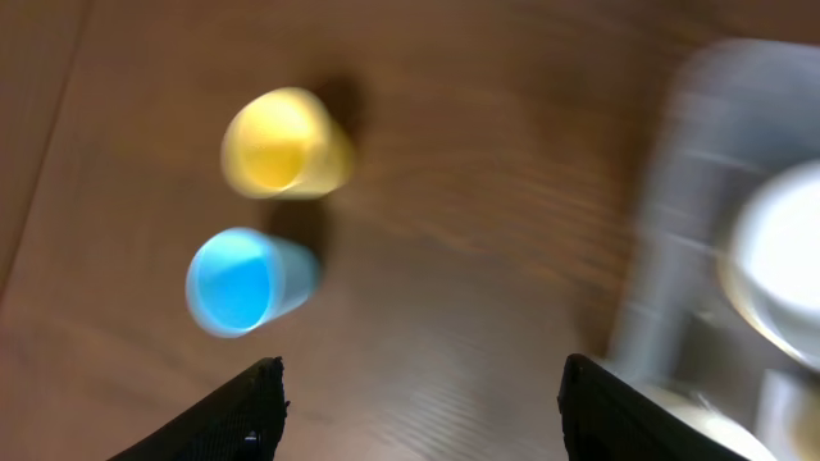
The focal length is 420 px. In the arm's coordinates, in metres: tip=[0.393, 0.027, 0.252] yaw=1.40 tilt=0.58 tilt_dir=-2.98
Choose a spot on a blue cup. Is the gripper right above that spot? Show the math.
Blue cup: at (251, 281)
Spot straight below the gripper: (476, 298)
Offset right in the picture ≈ -0.193 m
Offset up in the picture ≈ 0.011 m
Picture right, in the arm's axes = (cos(yaw), sin(yaw)) = (cos(1.40), sin(1.40)) = (0.170, 0.985)
Picture up, in the arm's axes = (-sin(yaw), cos(yaw)) = (-0.985, 0.170)
Move = offset right × picture right + offset up × picture up = -0.193 × (0.170, 0.985) + 0.011 × (-0.985, 0.170) = (-0.044, -0.188) m
Target = tip + move = (0.393, 0.027) + (-0.044, -0.188) = (0.349, -0.161) m
Distance to move = √((-0.044)² + (-0.188)²) = 0.193 m
Lined up (within 0.02 m)? 0.193 ≥ 0.02, so no
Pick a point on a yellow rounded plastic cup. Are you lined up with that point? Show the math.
Yellow rounded plastic cup: at (286, 145)
Spot straight below the gripper: (476, 298)
Offset right in the picture ≈ -0.163 m
Offset up in the picture ≈ 0.131 m
Picture right, in the arm's axes = (cos(yaw), sin(yaw)) = (cos(1.40), sin(1.40)) = (0.170, 0.985)
Picture up, in the arm's axes = (-sin(yaw), cos(yaw)) = (-0.985, 0.170)
Move = offset right × picture right + offset up × picture up = -0.163 × (0.170, 0.985) + 0.131 × (-0.985, 0.170) = (-0.157, -0.138) m
Target = tip + move = (0.393, 0.027) + (-0.157, -0.138) = (0.236, -0.111) m
Distance to move = √((-0.157)² + (-0.138)²) = 0.209 m
Lined up (within 0.02 m)? 0.209 ≥ 0.02, so no
